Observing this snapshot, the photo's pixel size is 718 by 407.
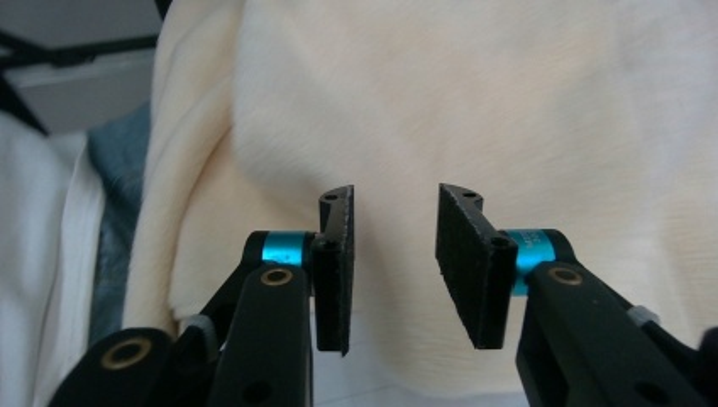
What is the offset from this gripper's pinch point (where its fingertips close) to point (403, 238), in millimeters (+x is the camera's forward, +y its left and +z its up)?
(64, -13, -10)

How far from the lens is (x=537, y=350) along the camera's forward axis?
0.222ft

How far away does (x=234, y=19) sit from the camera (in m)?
0.207

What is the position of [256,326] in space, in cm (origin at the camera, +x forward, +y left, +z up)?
(5.6, 1.6, -1.9)

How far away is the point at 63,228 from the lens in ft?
0.787

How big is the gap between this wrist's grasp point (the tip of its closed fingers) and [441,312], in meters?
0.075

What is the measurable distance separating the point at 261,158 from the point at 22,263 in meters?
0.167

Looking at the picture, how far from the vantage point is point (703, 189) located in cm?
19.9

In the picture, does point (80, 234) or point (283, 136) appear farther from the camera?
point (80, 234)

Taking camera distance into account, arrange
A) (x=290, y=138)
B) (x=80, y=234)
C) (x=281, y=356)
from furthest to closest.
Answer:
(x=80, y=234), (x=290, y=138), (x=281, y=356)

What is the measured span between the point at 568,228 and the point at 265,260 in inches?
6.63

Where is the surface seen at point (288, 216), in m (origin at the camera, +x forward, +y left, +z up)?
(0.177, 0.034, -0.006)

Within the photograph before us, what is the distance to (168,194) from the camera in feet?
0.572

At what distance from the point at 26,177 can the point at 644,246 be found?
380 mm

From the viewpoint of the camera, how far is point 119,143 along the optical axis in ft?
1.058

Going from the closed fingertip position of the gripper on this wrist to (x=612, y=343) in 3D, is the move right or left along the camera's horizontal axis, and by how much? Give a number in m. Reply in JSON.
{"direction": "right", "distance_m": 0.028}

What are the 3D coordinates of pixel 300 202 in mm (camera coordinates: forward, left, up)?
(175, 27, 0)

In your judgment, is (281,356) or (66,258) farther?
(66,258)

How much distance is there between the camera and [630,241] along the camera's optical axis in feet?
0.605

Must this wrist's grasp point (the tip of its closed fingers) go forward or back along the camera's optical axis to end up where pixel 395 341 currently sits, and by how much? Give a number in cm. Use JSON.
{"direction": "forward", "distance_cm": 4.9}

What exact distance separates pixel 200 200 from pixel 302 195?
5.1 cm

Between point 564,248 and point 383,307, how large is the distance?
0.103 m

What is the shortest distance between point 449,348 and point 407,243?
0.050 meters

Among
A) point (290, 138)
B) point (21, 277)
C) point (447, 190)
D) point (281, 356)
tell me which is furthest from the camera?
point (21, 277)

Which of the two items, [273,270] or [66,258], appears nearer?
[273,270]

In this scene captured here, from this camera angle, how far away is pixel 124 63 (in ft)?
4.049

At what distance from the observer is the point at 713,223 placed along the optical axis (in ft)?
0.619
